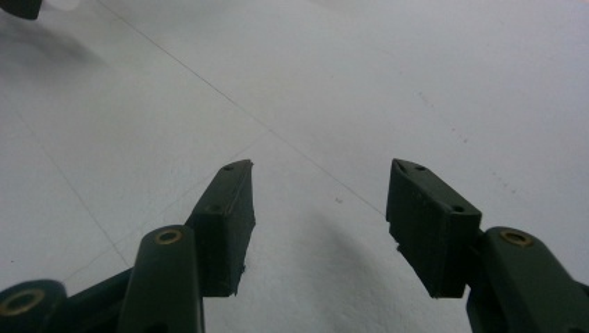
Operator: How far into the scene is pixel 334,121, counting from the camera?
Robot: 17cm
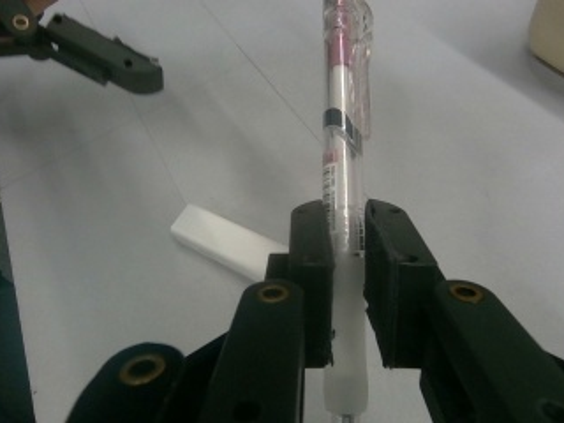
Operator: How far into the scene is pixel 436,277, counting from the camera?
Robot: 7cm
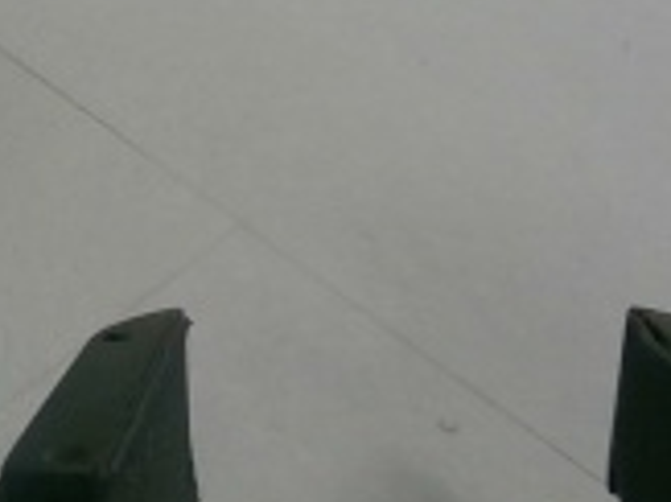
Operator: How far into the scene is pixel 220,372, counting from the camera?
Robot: 15cm
